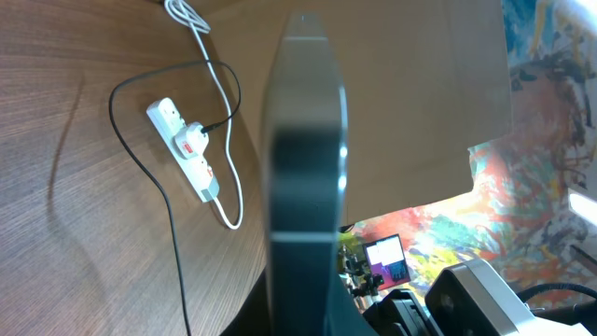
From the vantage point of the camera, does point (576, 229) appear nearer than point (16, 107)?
No

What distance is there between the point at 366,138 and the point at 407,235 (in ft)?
6.714

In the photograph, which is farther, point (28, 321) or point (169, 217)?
point (169, 217)

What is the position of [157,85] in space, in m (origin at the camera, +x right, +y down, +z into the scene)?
(-0.258, -0.152, 0.546)

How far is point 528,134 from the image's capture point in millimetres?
2526

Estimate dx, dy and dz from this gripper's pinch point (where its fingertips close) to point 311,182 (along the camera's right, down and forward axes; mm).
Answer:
(3, -32, -47)

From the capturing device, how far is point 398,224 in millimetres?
2682

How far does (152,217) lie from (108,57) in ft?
0.805

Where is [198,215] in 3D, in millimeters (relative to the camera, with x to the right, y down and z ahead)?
(-188, 86, 562)

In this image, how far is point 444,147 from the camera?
0.939 m

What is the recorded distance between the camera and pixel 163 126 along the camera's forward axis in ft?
1.650

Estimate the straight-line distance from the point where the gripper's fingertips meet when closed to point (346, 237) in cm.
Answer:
271.6

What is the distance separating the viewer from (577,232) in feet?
8.791

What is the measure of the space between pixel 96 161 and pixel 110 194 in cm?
4.4

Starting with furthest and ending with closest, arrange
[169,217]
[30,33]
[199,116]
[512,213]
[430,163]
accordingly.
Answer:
[512,213]
[430,163]
[199,116]
[169,217]
[30,33]

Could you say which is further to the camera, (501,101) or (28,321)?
(501,101)

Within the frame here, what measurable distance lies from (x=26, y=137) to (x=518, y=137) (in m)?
3.091

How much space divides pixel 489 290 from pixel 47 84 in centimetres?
45.1

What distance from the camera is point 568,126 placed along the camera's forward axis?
249.9 cm

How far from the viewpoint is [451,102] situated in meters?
0.897

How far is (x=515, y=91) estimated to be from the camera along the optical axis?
96.38 inches

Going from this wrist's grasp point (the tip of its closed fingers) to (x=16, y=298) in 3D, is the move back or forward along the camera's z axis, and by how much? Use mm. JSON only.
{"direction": "forward", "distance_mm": 160}

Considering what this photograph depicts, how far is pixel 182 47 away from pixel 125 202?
1.425 ft

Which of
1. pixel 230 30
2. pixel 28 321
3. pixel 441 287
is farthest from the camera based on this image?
pixel 230 30

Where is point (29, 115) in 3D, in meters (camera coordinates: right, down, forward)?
(-0.278, -0.055, 0.309)

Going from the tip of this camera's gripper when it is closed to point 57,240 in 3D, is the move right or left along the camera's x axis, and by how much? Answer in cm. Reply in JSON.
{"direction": "left", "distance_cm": 24.2}

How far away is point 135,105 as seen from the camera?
0.474m
